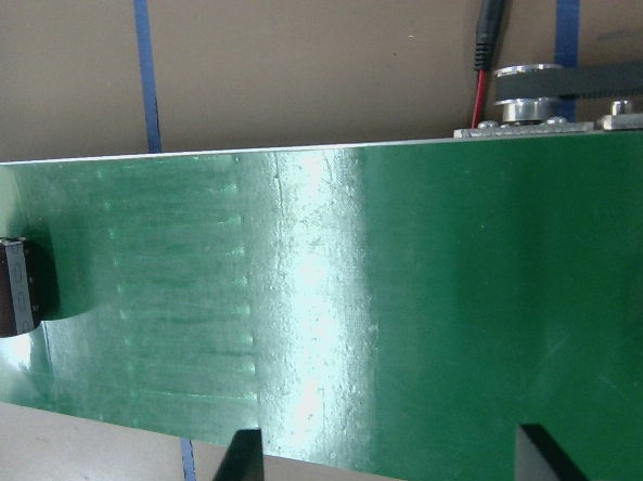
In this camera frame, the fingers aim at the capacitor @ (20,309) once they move up.
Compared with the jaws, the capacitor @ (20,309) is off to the left.
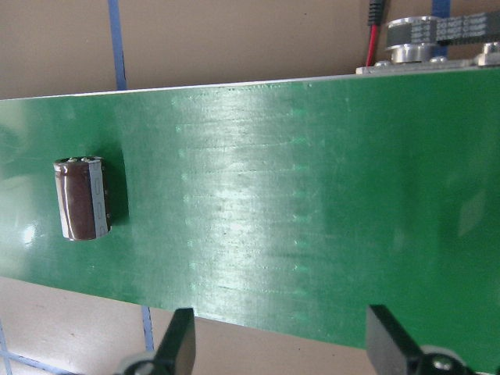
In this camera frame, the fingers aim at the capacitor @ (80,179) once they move up.
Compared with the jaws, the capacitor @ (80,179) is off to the left.
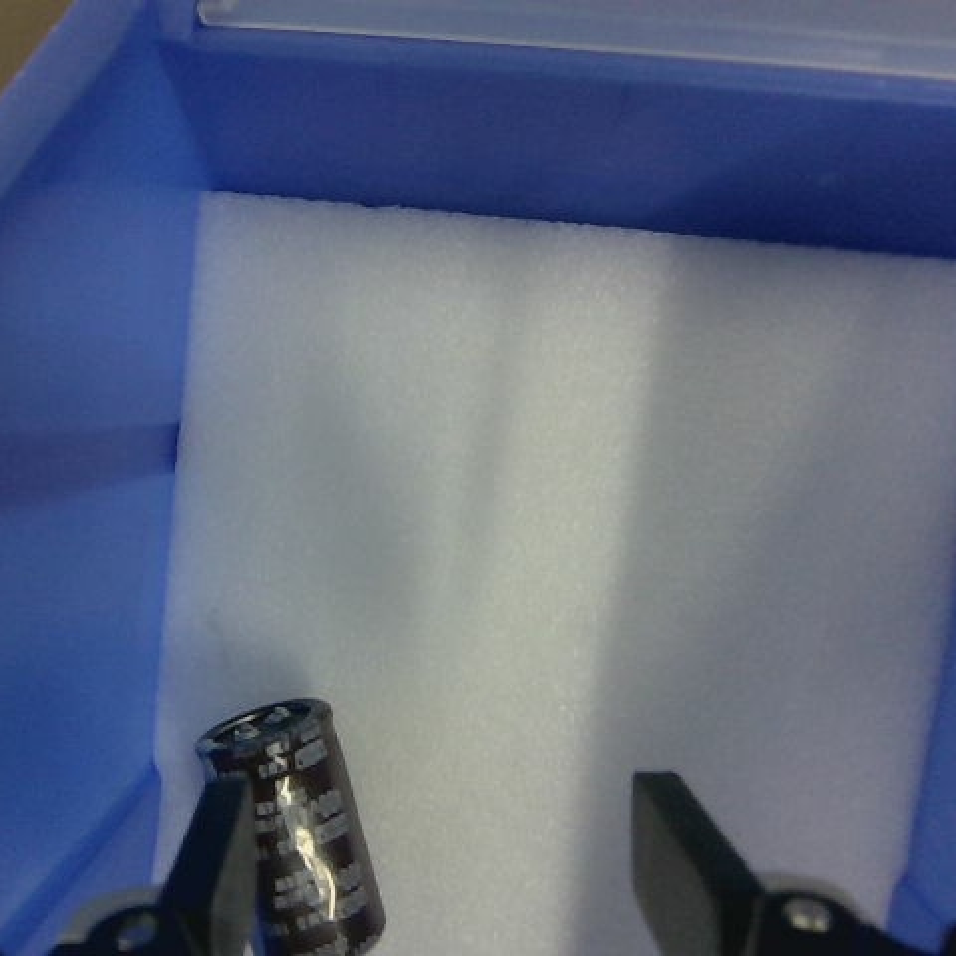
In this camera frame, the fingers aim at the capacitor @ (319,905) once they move down.
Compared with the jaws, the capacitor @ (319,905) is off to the left.
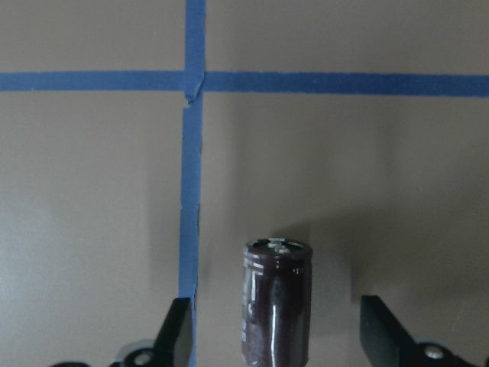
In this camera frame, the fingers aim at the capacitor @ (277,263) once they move up.
